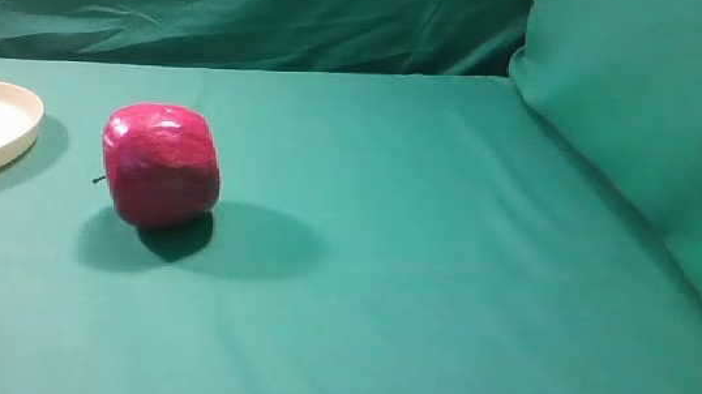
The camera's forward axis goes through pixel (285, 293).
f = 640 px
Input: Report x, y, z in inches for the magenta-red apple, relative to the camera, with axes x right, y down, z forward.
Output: (-2.9, -3.2, 15.1)
